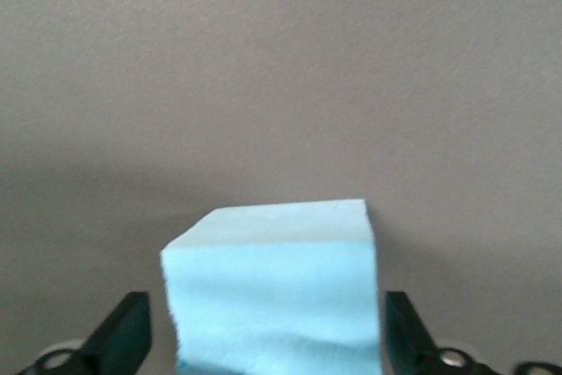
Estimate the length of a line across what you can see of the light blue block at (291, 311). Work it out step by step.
Actual size ≈ 6.1 cm
Edges: (174, 319), (377, 306)
Size in pixels = √((377 - 174)² + (319 - 306)²) = 203 px
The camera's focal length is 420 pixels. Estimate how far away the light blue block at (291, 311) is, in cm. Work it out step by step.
Depth = focal length × actual size / size in pixels = 420 × 6.1 / 203 = 12.6 cm
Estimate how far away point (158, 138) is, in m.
0.17
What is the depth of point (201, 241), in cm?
12.8
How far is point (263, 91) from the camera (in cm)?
16.8
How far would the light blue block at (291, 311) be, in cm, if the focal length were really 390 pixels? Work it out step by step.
Depth = focal length × actual size / size in pixels = 390 × 6.1 / 203 = 11.7 cm
